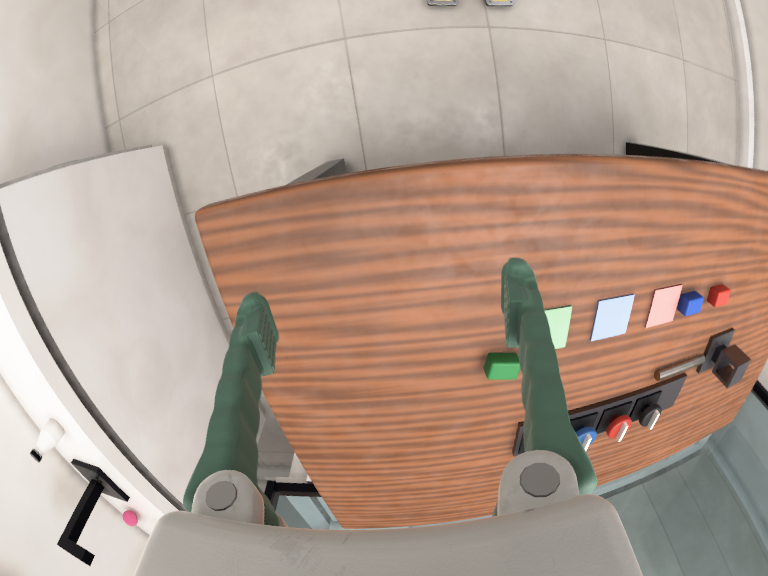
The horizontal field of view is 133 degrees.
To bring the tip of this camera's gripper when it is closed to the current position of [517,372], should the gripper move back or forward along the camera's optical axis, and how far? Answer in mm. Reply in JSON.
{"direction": "forward", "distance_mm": 222}

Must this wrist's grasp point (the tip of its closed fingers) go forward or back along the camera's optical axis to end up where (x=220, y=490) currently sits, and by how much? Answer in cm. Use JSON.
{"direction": "back", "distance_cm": 11.1}

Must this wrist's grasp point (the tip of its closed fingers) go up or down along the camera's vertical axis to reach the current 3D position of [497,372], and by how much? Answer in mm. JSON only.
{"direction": "down", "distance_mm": 101}

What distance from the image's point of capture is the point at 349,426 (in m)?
0.481

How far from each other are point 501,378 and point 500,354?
3.2 cm

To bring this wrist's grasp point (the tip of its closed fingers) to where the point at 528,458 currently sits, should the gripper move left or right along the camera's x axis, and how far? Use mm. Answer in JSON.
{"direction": "right", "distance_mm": 33}

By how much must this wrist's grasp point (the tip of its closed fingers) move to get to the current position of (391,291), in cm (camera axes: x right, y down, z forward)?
(0.8, -0.3, 19.8)

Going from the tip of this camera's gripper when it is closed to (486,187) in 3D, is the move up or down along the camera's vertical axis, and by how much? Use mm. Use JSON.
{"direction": "up", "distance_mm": 110}

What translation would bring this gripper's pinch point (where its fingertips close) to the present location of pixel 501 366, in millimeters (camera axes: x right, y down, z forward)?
(148, 92, 217)

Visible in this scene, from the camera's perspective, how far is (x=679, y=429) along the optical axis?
0.556 m

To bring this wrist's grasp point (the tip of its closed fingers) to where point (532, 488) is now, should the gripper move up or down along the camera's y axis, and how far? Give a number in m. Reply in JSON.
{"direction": "down", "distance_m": 0.036}

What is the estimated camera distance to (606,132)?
39.41 inches

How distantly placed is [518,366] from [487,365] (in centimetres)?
4.1

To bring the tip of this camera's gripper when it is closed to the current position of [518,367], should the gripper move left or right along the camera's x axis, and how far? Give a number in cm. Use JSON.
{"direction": "right", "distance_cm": 17.3}

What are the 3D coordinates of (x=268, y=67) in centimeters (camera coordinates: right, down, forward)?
(-40.2, -76.7, 92.6)

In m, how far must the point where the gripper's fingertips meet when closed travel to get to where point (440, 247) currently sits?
0.191

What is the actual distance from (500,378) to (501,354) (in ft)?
0.104

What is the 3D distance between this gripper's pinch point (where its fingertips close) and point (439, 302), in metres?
0.214

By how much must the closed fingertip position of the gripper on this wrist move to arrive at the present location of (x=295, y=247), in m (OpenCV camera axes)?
(-0.097, -0.051, 0.174)

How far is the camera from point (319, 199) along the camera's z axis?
1.071ft
